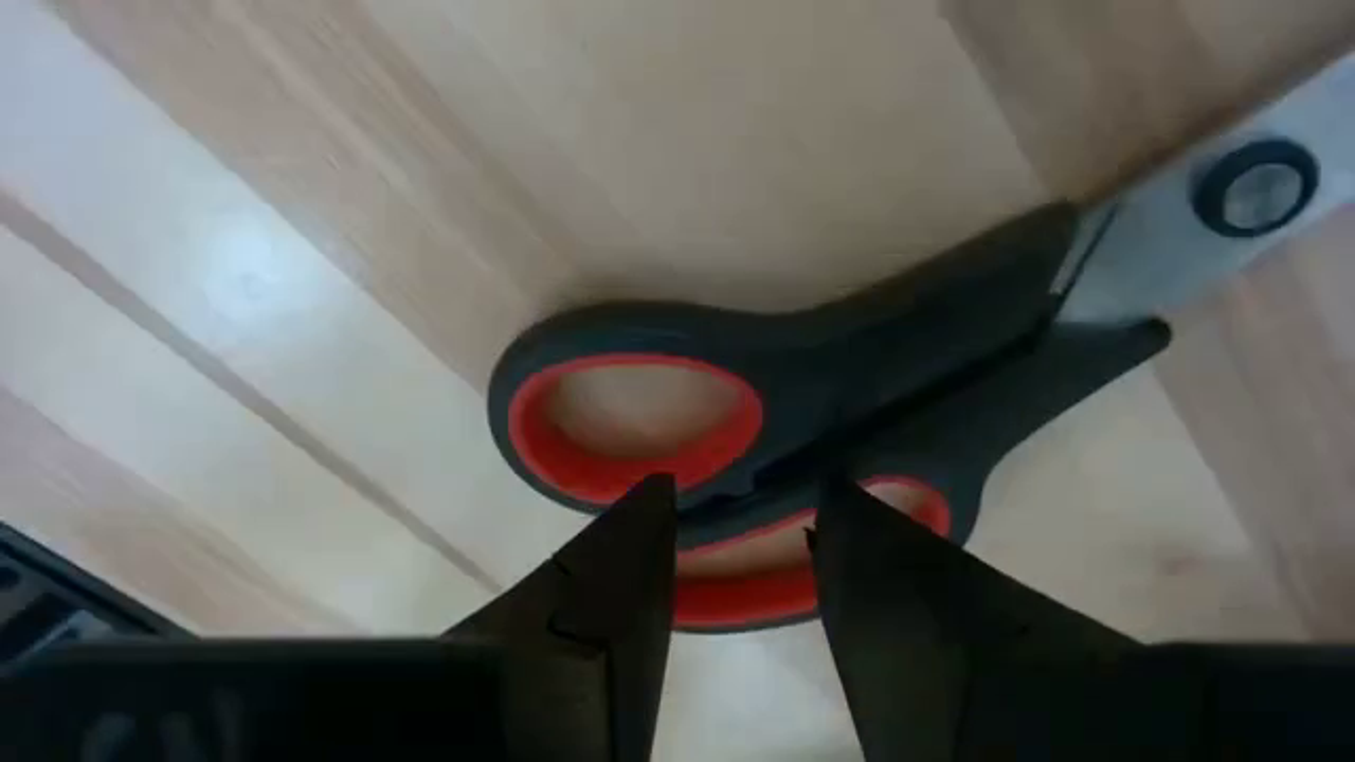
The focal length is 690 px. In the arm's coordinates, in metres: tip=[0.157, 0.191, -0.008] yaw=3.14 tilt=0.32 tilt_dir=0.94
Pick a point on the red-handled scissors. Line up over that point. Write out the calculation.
Red-handled scissors: pixel (850, 458)
Going straight down, the gripper lands at: (752, 500)
Offset right in the picture ≈ 0.014 m
Offset up in the picture ≈ 0.014 m
Picture right, in the arm's axes = (cos(yaw), sin(yaw)) = (cos(3.14), sin(3.14)) = (-1.000, 0.002)
Picture up, in the arm's axes = (-sin(yaw), cos(yaw)) = (-0.002, -1.000)
Move = offset right · picture right + offset up · picture up = 0.014 · (-1.000, 0.002) + 0.014 · (-0.002, -1.000) = (-0.014, -0.014) m
Target = tip + move = (0.157, 0.191) + (-0.014, -0.014) = (0.143, 0.177) m
Distance to move = √((-0.014)² + (-0.014)²) = 0.01980 m
Lined up before the move (within 0.02 m)? 0.01980 < 0.02, so yes
